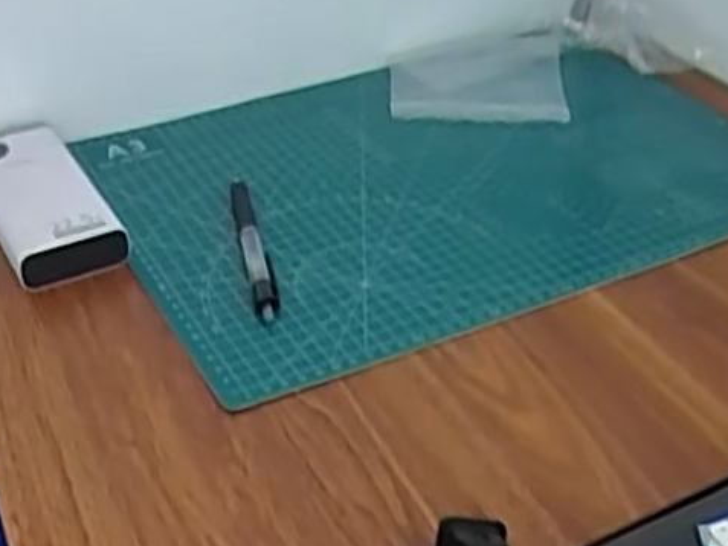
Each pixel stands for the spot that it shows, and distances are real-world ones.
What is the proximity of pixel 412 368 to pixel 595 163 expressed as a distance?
0.820 feet

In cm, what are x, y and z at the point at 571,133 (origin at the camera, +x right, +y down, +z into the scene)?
(14.6, -9.9, 74.2)

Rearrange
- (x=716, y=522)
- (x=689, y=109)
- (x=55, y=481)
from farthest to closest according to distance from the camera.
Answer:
(x=689, y=109) → (x=55, y=481) → (x=716, y=522)

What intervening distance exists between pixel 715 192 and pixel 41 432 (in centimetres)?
46.1

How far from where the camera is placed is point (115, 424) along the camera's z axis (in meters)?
0.498

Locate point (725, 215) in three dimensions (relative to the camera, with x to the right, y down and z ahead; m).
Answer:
(0.227, -0.036, 0.674)

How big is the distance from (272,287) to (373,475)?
14.2cm

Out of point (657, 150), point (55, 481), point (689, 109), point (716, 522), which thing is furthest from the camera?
point (689, 109)

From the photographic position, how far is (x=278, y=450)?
48.8cm

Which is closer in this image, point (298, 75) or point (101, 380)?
point (101, 380)

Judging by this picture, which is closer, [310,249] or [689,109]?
[310,249]

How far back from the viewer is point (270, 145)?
72.6cm

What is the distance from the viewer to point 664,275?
622 mm

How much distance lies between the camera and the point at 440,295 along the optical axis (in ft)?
1.928

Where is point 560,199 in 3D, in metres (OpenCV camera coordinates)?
(0.123, -0.047, 0.662)

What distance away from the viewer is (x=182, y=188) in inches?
26.96

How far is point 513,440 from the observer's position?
49.1 cm

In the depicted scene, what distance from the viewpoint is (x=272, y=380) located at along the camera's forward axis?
1.711 feet

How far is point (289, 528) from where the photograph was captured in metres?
0.450

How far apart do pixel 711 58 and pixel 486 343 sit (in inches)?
16.04

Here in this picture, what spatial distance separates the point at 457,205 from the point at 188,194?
176 mm

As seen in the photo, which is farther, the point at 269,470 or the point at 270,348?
the point at 270,348

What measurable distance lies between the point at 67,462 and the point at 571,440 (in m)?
0.237
